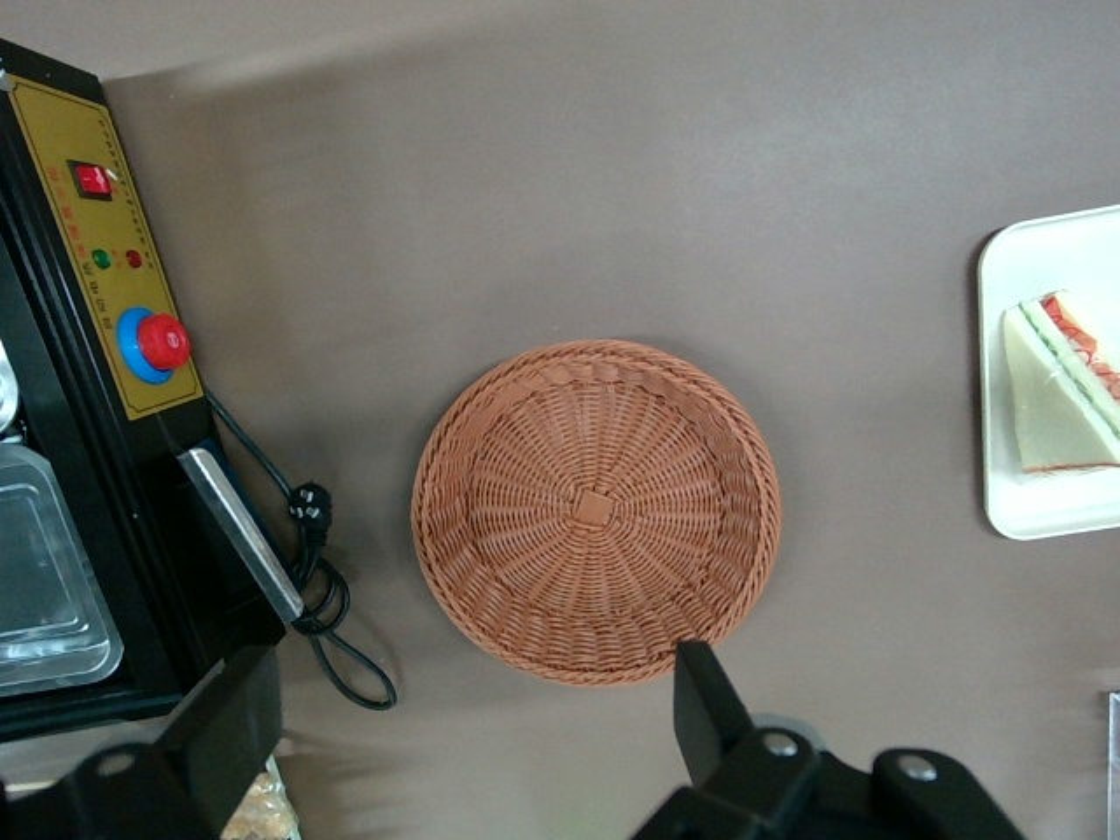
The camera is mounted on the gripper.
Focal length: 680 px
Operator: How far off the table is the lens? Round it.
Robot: The camera is at 56 cm.
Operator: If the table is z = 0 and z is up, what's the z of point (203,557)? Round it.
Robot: Its height is 9 cm.
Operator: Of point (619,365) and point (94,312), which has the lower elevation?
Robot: It's point (619,365).
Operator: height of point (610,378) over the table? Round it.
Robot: Its height is 2 cm.
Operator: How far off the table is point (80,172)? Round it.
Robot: Its height is 7 cm.
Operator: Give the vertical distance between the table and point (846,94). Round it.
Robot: Its height is 0 cm.
